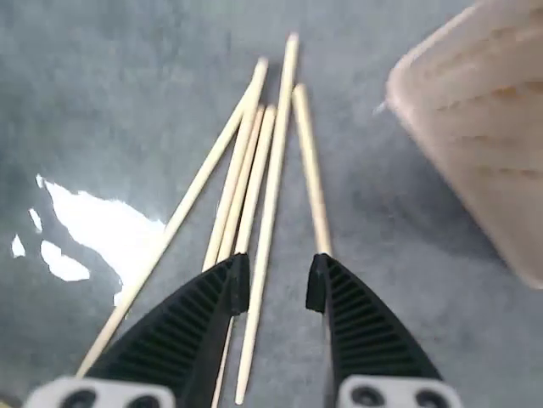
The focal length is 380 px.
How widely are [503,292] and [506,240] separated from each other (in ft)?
0.101

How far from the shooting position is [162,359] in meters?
0.084

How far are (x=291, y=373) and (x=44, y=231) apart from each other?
15.0 centimetres

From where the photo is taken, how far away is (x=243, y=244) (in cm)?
19.8

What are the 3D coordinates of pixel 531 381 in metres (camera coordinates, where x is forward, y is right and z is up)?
(0.211, 0.140, -0.098)

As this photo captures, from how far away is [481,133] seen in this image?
14.4 cm

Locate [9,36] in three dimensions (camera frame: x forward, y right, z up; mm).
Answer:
(188, -134, 83)

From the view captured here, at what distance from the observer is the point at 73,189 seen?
196 mm

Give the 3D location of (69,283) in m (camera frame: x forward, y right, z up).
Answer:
(0.201, -0.110, -0.041)

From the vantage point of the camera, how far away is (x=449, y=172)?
0.639 feet

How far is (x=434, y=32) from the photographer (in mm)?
193

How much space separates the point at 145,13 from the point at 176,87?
38 millimetres

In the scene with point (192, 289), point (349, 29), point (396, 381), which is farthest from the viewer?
point (349, 29)

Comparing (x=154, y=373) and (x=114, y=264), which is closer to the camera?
(x=154, y=373)

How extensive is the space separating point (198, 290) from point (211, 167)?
9.8cm

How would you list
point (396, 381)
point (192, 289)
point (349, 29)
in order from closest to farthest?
point (396, 381), point (192, 289), point (349, 29)

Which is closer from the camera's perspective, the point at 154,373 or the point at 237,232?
the point at 154,373

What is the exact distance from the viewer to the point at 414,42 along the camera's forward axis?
193 mm

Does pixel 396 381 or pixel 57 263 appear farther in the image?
pixel 57 263

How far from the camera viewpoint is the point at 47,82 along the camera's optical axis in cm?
19.1

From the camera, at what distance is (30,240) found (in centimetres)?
19.8

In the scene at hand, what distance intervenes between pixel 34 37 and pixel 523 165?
0.225 m

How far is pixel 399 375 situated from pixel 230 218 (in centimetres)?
13.0
